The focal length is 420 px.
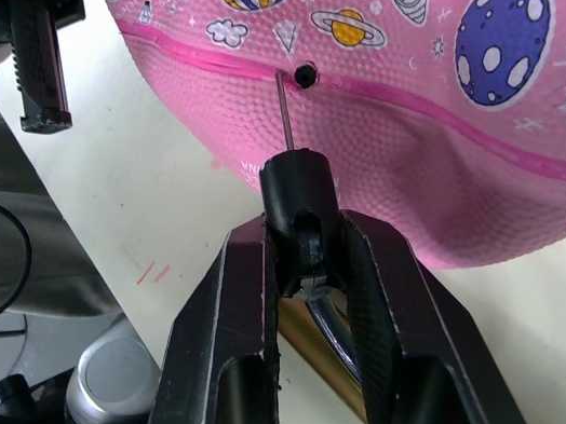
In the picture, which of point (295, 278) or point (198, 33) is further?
point (198, 33)

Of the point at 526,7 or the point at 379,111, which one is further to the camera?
the point at 379,111

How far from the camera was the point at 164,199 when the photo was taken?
267mm

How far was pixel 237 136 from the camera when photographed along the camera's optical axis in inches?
5.12

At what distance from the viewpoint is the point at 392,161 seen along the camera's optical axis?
0.388ft

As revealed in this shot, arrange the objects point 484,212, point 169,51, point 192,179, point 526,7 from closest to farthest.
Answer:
point 526,7 → point 484,212 → point 169,51 → point 192,179

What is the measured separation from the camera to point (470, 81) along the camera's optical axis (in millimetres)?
94

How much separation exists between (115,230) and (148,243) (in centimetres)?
3.4

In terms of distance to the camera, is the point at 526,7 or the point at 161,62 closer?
the point at 526,7

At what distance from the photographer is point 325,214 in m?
0.093

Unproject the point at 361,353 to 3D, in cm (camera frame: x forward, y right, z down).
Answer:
(7.5, 1.4, 2.5)

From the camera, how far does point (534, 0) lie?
3.04 inches

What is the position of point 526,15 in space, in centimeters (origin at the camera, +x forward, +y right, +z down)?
(7.9, 4.5, -3.7)

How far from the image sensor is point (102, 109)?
0.989 feet

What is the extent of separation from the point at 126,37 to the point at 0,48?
4.7 centimetres

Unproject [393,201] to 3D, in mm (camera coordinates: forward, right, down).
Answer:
(122, 31, -3)

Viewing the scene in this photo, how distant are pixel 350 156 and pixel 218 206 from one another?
0.138 m

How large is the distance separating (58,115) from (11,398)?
552 mm

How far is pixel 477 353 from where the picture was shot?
63mm

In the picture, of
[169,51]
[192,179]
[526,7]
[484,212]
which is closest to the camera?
[526,7]

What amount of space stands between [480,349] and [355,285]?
25 mm

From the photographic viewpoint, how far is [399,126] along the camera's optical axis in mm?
114

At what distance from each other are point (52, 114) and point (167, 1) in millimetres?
52
